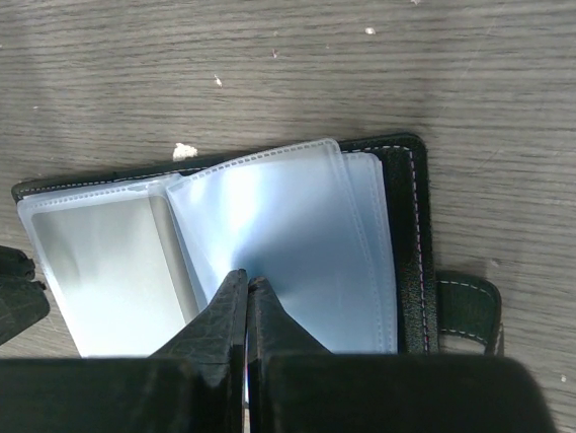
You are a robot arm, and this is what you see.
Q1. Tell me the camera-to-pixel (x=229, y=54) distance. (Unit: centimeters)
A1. around 12.4 cm

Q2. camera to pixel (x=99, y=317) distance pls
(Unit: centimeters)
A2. around 17.9 cm

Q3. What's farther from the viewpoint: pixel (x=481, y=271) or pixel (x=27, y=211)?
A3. pixel (x=27, y=211)

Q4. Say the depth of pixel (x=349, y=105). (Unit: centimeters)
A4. around 11.9 cm

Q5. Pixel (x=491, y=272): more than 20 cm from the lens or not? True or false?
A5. false

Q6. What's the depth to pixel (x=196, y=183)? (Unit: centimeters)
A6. around 13.9 cm

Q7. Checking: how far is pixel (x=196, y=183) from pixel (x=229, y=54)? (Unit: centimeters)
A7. around 4.0 cm

